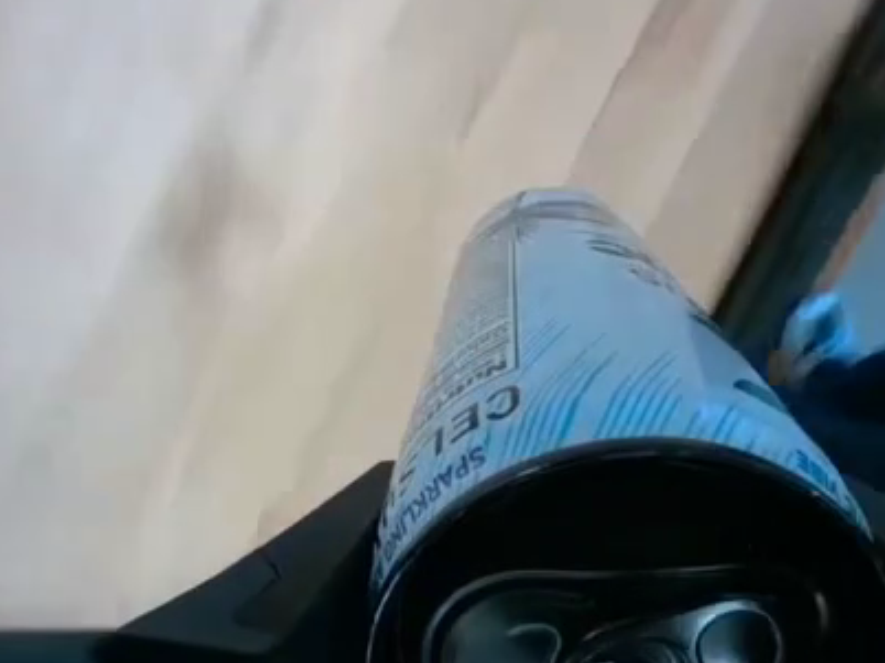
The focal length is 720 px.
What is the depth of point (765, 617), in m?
0.07
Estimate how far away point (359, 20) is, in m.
0.28
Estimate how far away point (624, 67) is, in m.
0.31
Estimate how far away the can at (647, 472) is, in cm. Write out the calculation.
Actual size ≈ 4.8 cm
Edges: (395, 472), (837, 472)
Size in pixels = 837 − 395 = 442 px
Depth = focal length × actual size ÷ size in pixels = 720 × 4.8 ÷ 442 = 7.8 cm
